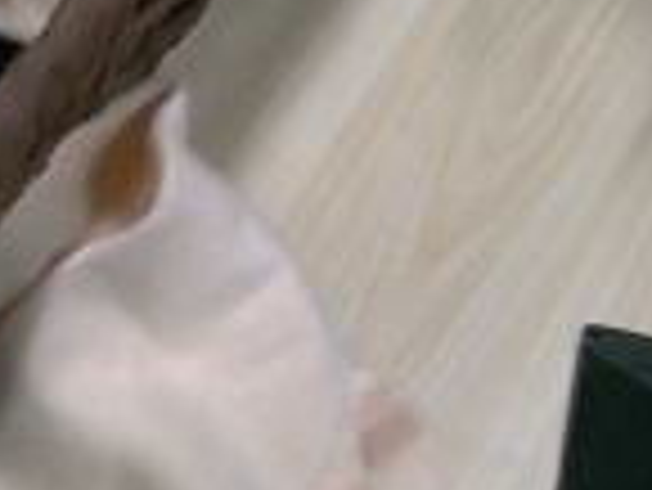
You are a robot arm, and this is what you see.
Input: Judge whether the cloth at (146, 438) lies more than 4 inches away from the camera.
Output: Yes
Input: I need to know which is nearer the camera, pixel (123, 334) or pixel (519, 397).
Output: Pixel (123, 334)
Input: How far into the scene is pixel (357, 173), counting from the camera (inches)?
Output: 10.3 inches
Input: Please report the distance between the lens and pixel (609, 114). Answer in inches.
Output: 11.8 inches
